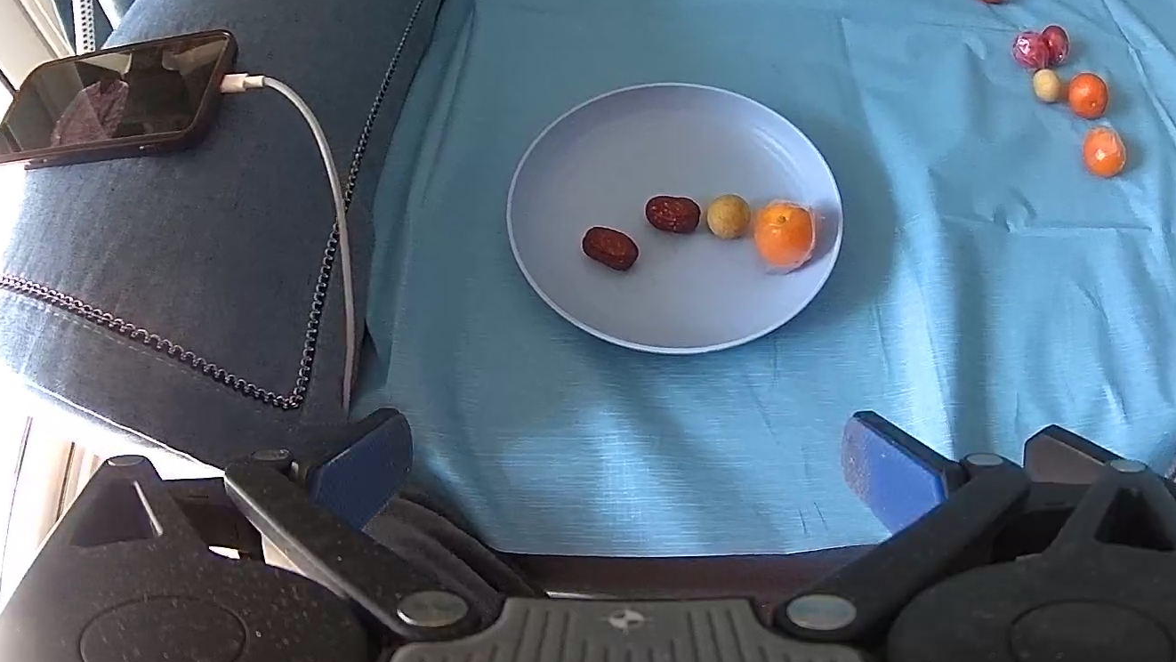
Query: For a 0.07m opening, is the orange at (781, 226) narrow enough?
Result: Yes
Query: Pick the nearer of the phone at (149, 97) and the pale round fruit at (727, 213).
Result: It looks like the phone is nearer.
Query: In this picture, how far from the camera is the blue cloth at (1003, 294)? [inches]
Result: Estimated at 14.5in.
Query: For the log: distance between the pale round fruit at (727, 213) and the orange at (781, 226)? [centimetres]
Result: Close to 3.6cm.
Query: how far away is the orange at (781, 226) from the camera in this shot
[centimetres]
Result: 36.3cm, roughly.
